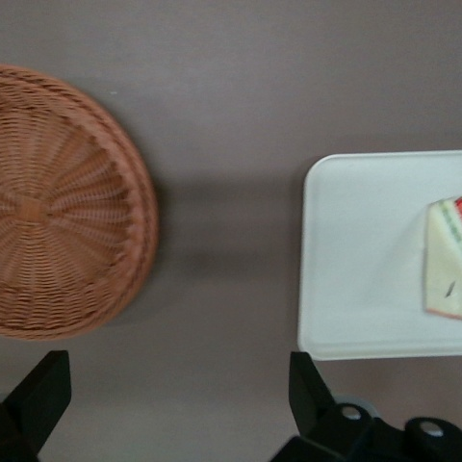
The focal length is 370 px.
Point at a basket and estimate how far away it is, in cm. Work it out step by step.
Pixel: (29, 204)
Edges: (28, 69), (28, 339)
Size in the image = 339 - 69 = 270 px
Actual size ~ 28.9 cm
Depth = focal length * actual size / size in the image = 370 * 28.9 / 270 = 39.6 cm
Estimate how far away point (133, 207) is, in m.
0.402
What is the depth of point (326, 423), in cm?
9.9
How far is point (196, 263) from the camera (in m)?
0.459
